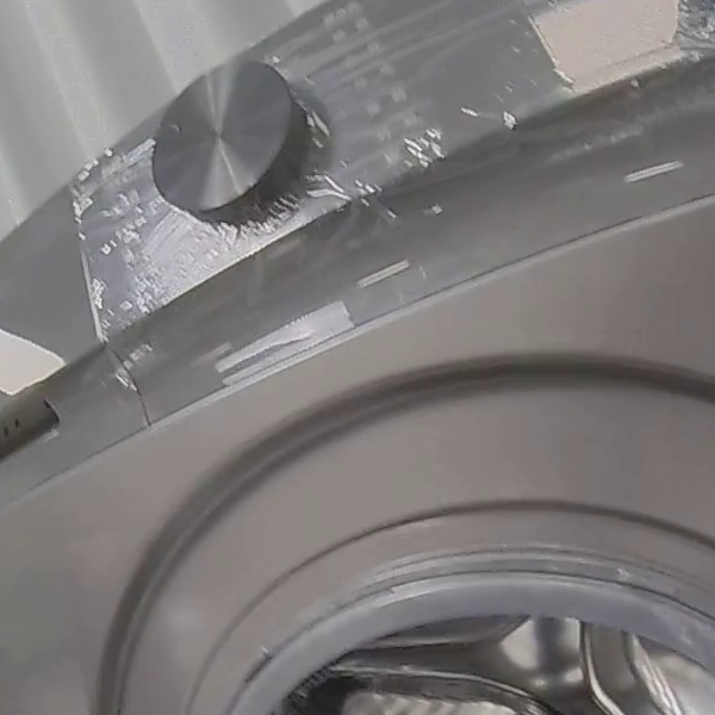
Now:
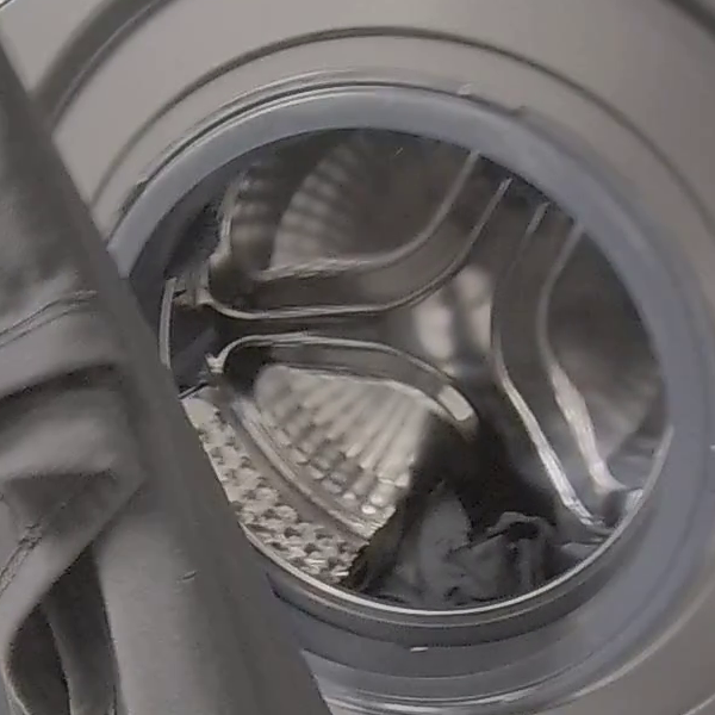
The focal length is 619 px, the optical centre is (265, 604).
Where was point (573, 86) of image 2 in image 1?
[713, 547]
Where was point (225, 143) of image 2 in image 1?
[348, 623]
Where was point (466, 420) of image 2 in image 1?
out of view
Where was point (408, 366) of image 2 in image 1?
[500, 691]
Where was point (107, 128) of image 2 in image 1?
[212, 590]
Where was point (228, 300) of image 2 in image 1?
hidden
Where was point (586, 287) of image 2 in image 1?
hidden
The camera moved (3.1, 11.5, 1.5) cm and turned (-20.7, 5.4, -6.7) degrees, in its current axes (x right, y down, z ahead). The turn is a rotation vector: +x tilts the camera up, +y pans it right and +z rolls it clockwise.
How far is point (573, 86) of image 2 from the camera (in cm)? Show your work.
Match in image 1: (713, 547)
Lens distortion: too large to triangulate
Estimated depth ~ 16.5 cm
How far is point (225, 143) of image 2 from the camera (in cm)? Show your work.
Match in image 1: (348, 623)
Lens distortion: too large to triangulate
Estimated depth ~ 22.3 cm
